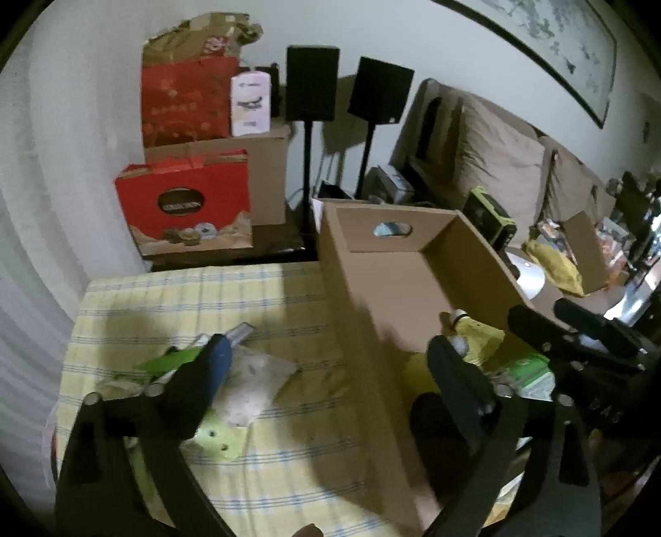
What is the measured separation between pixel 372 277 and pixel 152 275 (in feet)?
1.08

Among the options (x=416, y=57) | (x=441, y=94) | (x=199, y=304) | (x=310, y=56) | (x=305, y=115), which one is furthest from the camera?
(x=441, y=94)

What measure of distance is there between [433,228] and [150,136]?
0.64m

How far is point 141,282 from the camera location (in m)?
0.30

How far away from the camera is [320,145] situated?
942 millimetres

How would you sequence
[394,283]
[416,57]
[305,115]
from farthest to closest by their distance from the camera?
[416,57], [305,115], [394,283]

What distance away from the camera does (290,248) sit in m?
0.65

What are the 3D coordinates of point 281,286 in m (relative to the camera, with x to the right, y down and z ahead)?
(-0.061, 0.026, 0.336)

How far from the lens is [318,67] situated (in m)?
0.49

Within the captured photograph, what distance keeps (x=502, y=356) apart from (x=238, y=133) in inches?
27.31

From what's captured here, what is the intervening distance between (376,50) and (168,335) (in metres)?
1.04

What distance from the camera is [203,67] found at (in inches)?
14.76

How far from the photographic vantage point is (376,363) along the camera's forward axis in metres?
0.18

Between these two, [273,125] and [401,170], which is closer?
[273,125]

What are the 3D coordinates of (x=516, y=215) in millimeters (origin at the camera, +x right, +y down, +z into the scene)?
(739, -203, 790)

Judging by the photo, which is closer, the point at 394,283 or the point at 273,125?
the point at 394,283

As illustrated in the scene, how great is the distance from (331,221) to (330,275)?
65 millimetres

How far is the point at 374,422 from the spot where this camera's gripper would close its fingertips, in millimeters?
115

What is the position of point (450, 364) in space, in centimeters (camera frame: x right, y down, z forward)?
(4.7, 3.8, 8.5)

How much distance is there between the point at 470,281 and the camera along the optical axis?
350 mm

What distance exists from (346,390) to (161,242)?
56.1 cm

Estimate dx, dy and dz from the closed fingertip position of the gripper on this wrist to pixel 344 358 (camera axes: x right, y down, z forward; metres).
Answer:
(0.018, 0.067, 0.141)

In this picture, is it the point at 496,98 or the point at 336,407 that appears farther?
the point at 496,98

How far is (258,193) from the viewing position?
62.1cm

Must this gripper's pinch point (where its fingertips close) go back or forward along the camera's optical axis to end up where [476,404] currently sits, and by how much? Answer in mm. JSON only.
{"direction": "back", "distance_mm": 68}

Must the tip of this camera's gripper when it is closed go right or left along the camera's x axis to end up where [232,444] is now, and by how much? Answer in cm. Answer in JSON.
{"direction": "left", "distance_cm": 9.1}

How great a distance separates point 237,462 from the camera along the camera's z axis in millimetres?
176
